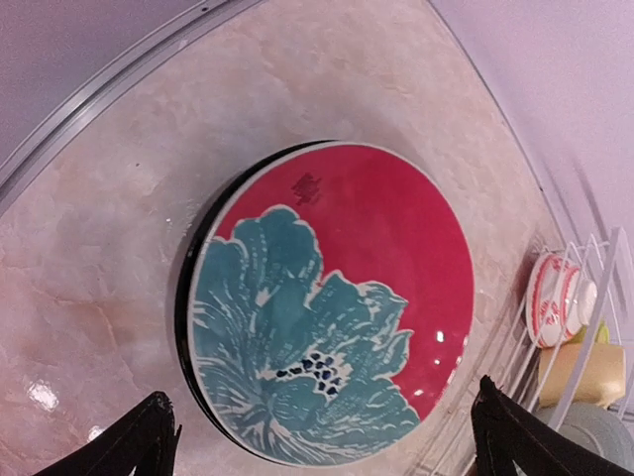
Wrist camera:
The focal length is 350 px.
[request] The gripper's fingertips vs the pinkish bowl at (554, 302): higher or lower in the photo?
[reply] lower
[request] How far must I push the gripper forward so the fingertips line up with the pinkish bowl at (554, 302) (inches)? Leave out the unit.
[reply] 7.1
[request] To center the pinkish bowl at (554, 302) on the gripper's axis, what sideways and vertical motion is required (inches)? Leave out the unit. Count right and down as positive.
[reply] (9.7, 4.2)
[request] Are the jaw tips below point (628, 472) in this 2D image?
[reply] no
